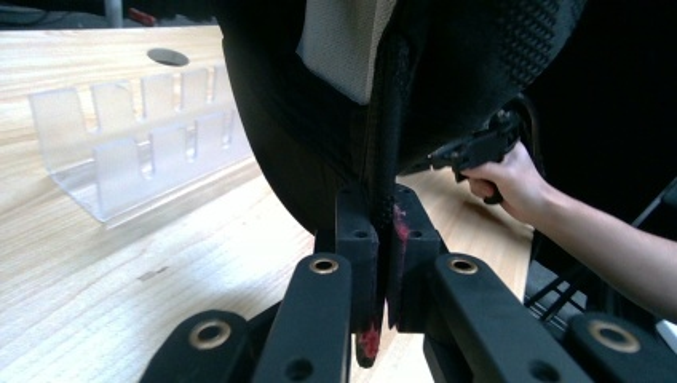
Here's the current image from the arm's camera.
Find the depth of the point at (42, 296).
The range from the camera to the point at (42, 296) is 8 inches.
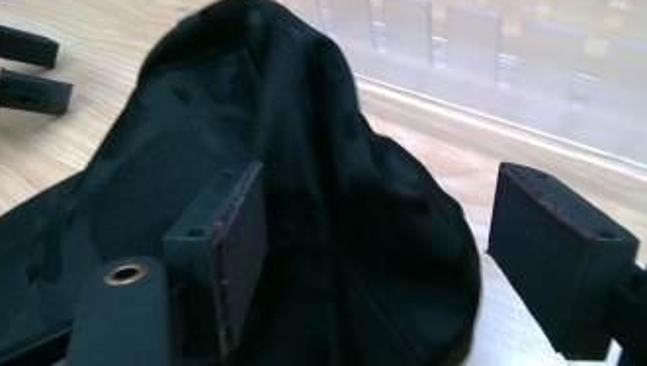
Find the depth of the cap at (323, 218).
The range from the camera to the cap at (323, 218) is 5 inches.
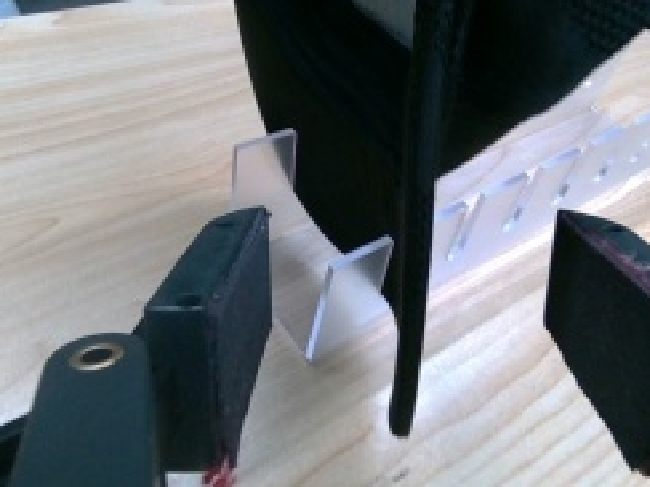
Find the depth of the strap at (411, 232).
The range from the camera to the strap at (411, 232) is 5 inches.
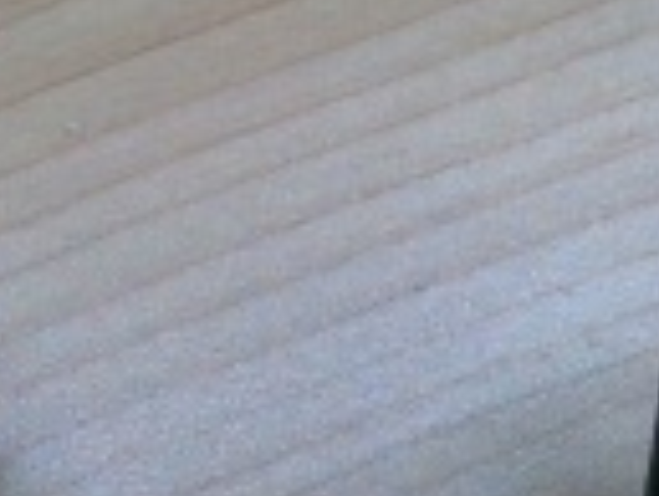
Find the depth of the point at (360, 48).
The range from the camera to the point at (360, 48) is 6 inches.
